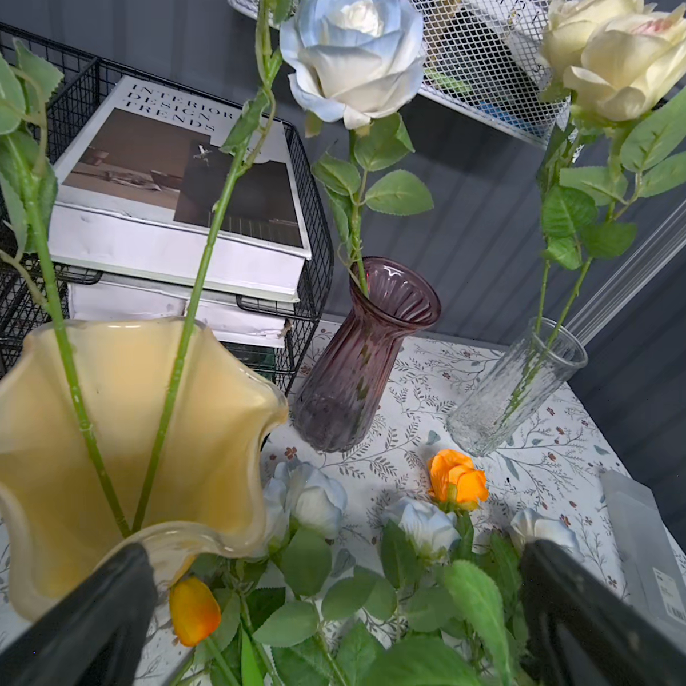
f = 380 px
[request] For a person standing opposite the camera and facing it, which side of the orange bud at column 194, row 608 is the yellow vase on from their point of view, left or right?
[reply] right
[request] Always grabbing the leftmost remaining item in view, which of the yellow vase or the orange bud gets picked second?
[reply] the orange bud
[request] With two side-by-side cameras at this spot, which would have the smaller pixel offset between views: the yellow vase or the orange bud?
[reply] the orange bud
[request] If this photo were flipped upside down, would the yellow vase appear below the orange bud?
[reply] yes
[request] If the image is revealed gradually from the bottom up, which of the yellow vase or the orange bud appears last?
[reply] the yellow vase
